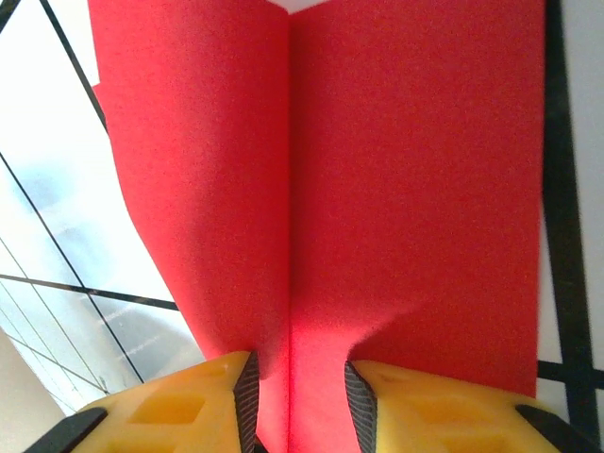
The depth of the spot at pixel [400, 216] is 0.064 metres.
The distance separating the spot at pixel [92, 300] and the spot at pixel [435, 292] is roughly 0.162 metres.
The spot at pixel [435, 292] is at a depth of 0.066 metres.
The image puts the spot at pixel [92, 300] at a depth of 0.172 metres.
